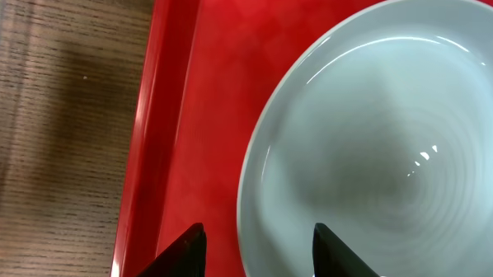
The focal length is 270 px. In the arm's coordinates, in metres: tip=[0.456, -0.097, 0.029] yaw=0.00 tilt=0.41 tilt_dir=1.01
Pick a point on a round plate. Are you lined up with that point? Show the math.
Round plate: at (385, 158)
Spot straight below the gripper: (248, 213)
Error right in the image ≈ 0.076 m
Error up in the image ≈ 0.020 m
Image right, in the arm's axes = (cos(yaw), sin(yaw)) = (cos(0.00), sin(0.00)) = (1.000, 0.000)
Image up, in the arm's axes = (-sin(yaw), cos(yaw)) = (0.000, 1.000)
Move = error right × image right + error up × image up = 0.076 × (1.000, 0.000) + 0.020 × (0.000, 1.000) = (0.076, 0.020) m
New position = tip + move = (0.456, -0.097) + (0.076, 0.020) = (0.532, -0.077) m
Distance to move = √(0.076² + 0.020²) = 0.079 m
Lined up (within 0.02 m)? 0.079 ≥ 0.02, so no
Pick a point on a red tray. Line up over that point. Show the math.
Red tray: at (229, 38)
Spot straight below the gripper: (248, 213)
Error right in the image ≈ -0.006 m
Error up in the image ≈ 0.076 m
Image right, in the arm's axes = (cos(yaw), sin(yaw)) = (cos(0.00), sin(0.00)) = (1.000, 0.000)
Image up, in the arm's axes = (-sin(yaw), cos(yaw)) = (0.000, 1.000)
Move = error right × image right + error up × image up = -0.006 × (1.000, 0.000) + 0.076 × (0.000, 1.000) = (-0.006, 0.076) m
New position = tip + move = (0.456, -0.097) + (-0.006, 0.076) = (0.450, -0.021) m
Distance to move = √((-0.006)² + 0.076²) = 0.076 m
Lined up before the move (within 0.02 m)? 0.076 ≥ 0.02, so no
